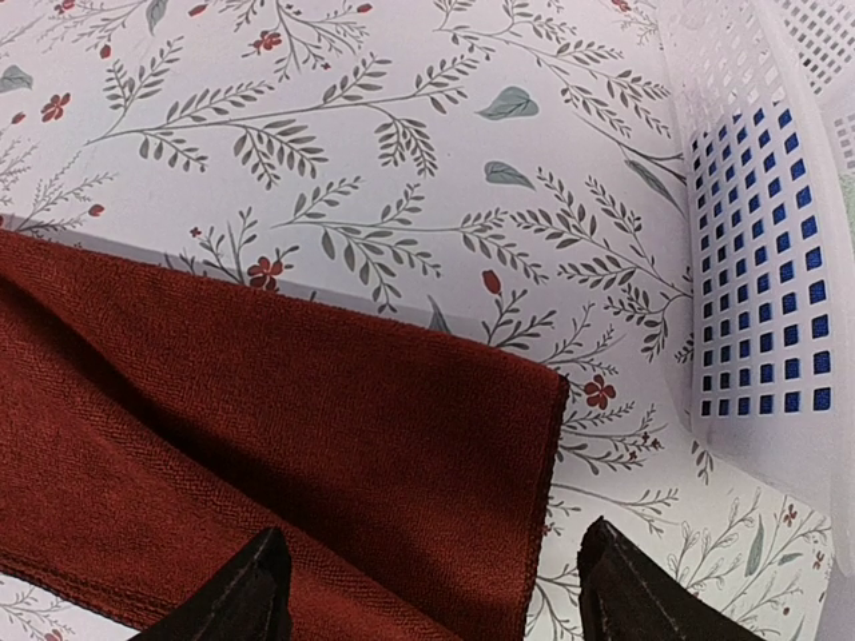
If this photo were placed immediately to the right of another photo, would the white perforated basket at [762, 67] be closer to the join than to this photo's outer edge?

no

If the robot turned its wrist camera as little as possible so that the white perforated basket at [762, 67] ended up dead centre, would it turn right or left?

right

